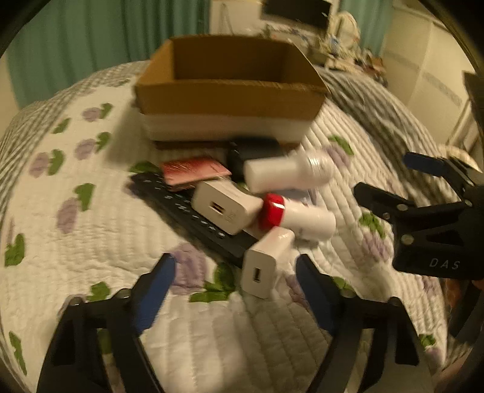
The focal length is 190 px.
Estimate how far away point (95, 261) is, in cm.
13.6
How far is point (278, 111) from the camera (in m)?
0.181
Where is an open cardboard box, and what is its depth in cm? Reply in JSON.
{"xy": [229, 90], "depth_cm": 15.5}
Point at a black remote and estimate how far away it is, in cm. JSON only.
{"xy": [194, 214], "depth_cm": 16.0}
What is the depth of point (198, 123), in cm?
19.3
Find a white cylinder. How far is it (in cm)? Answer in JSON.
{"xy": [284, 176], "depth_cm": 17.5}
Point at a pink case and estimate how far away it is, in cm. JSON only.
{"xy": [194, 174], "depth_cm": 18.6}
